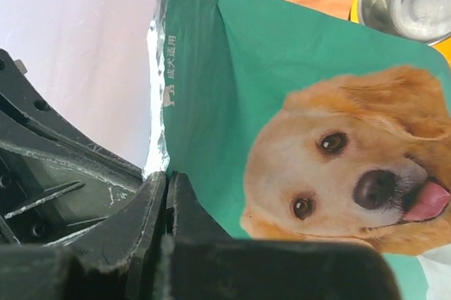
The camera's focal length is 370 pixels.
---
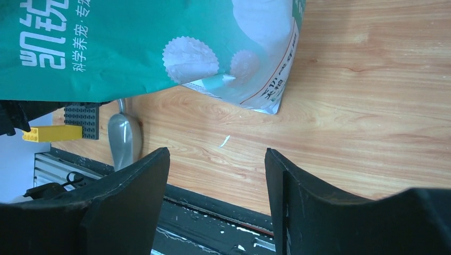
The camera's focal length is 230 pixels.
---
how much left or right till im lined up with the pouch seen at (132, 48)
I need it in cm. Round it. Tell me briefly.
5 centimeters left or so.

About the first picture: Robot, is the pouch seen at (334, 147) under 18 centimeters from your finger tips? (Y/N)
Y

